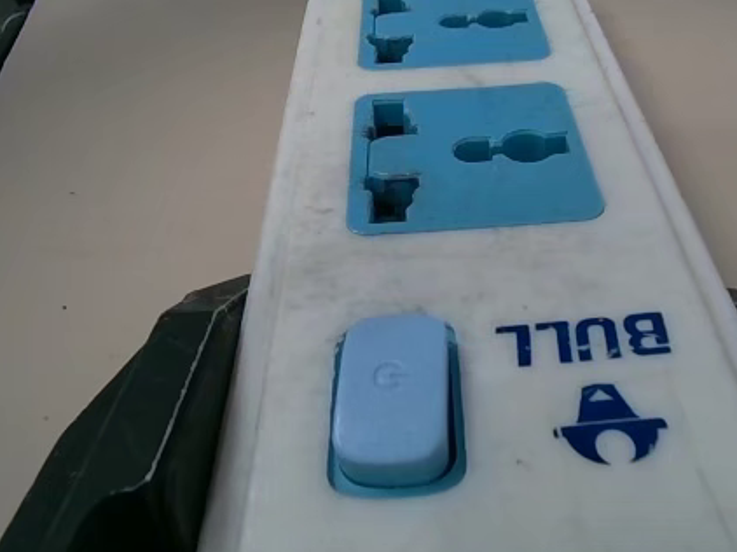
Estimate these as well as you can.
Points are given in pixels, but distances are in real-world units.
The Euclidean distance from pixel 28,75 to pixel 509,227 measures 19.2 cm.
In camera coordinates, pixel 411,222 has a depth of 8.4 cm.
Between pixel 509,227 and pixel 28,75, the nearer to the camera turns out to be pixel 509,227.
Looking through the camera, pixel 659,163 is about 9.1 cm away.
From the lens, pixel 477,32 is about 11.7 cm away.
